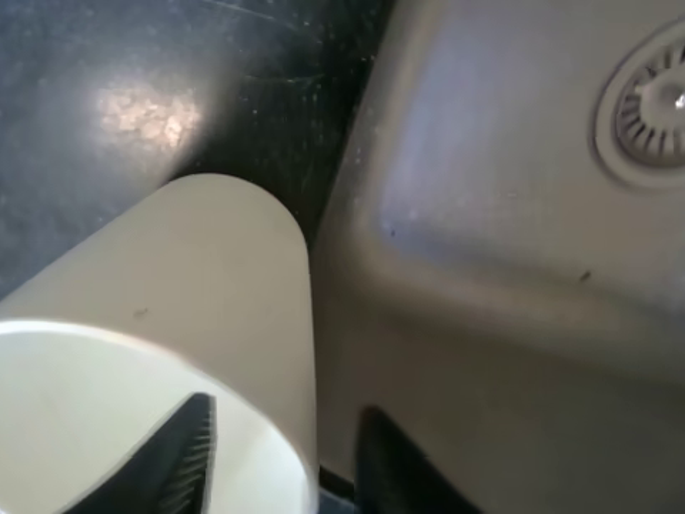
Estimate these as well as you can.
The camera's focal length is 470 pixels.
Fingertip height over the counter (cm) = 7
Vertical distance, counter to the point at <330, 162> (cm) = 0
